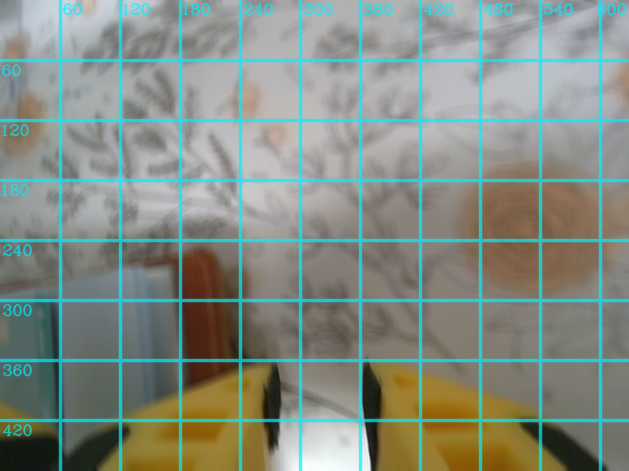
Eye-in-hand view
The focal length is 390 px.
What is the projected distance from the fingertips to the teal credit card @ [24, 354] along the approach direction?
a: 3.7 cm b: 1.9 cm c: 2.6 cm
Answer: a: 3.7 cm
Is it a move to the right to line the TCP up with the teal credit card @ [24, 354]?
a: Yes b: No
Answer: b: No
